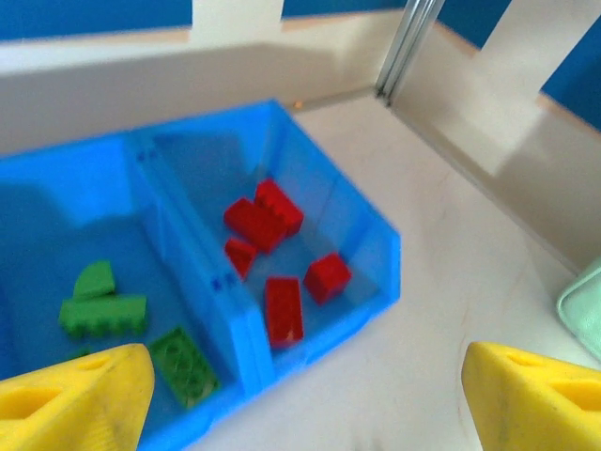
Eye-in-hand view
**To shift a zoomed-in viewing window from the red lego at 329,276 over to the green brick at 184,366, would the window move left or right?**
Left.

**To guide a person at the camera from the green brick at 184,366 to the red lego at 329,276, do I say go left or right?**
Right.

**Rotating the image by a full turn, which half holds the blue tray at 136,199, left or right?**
Left.

